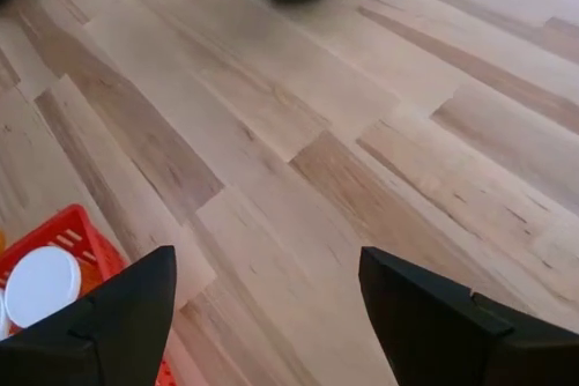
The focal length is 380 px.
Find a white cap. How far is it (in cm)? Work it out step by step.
Location: (44, 280)
Edges: (6, 302), (77, 263)
Size in the image = √((77 - 6)² + (302 - 263)²) = 81 px
Real size ≈ 4.4 cm
Depth = focal length · real size / size in the image = 380 · 4.4 / 81 = 20.6 cm
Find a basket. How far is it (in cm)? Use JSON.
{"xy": [67, 231], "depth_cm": 24.2}
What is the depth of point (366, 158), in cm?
25.5
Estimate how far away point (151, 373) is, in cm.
8.5
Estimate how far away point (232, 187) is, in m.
0.28
